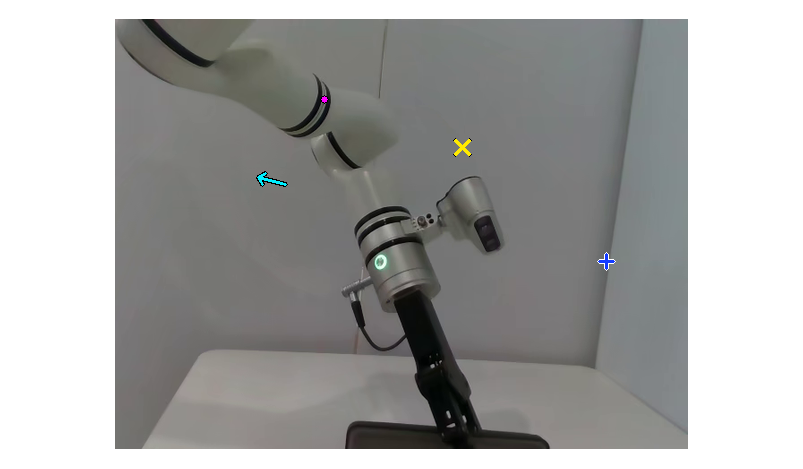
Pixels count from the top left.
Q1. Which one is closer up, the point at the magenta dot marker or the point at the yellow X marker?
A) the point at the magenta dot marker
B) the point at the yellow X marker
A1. A)

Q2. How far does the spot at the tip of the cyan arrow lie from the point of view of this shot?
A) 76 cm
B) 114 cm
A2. A)

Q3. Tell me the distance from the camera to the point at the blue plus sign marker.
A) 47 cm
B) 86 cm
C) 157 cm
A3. B)

